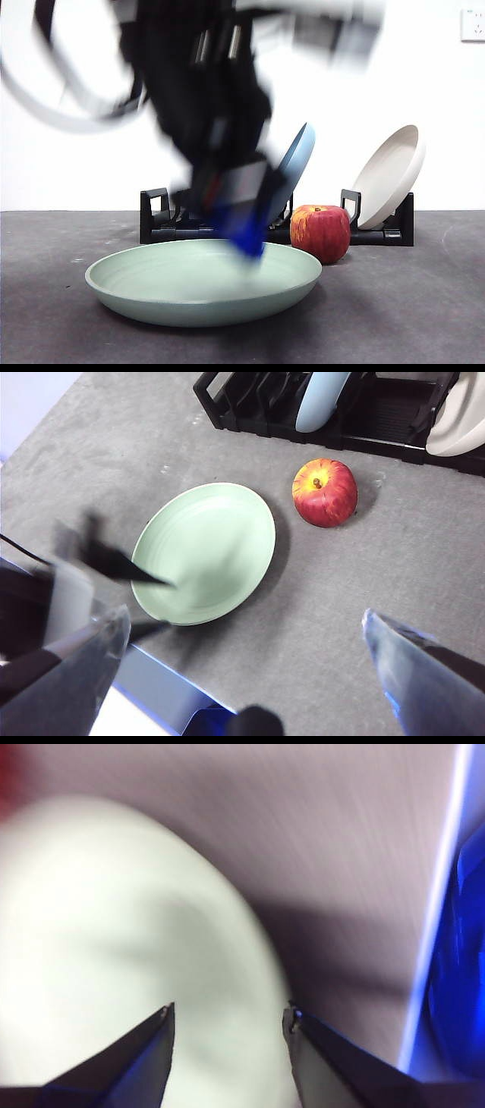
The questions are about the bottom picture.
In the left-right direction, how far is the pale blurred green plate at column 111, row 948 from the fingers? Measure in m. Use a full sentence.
Centering the tool tip on the pale blurred green plate at column 111, row 948 calls for a sideways translation of 0.071 meters left.
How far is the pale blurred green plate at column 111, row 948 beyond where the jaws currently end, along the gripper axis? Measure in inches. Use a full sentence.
Along the tool axis, the pale blurred green plate at column 111, row 948 sits beyond the tool tip by 3.6 inches.
